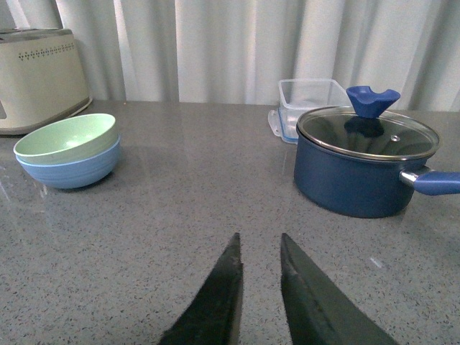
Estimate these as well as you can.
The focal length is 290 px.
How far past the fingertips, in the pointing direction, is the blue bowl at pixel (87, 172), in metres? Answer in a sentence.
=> The forward offset of the blue bowl at pixel (87, 172) from the gripper's fingertips along the gripper's axis is 0.250 metres.
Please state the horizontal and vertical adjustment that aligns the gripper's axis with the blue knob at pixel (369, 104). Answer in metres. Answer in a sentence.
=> In the gripper's own frame, pointing the fingers straight at the blue knob at pixel (369, 104) calls for a shift of 0.155 metres to the right and 0.025 metres down.
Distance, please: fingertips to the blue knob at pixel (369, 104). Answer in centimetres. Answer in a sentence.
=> The blue knob at pixel (369, 104) lies roughly 30.0 centimetres from the fingertips.
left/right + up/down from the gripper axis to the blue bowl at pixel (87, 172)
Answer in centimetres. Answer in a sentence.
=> The sideways and vertical offset from the gripper's axis to the blue bowl at pixel (87, 172) is 19.7 centimetres to the left and 11.3 centimetres down.
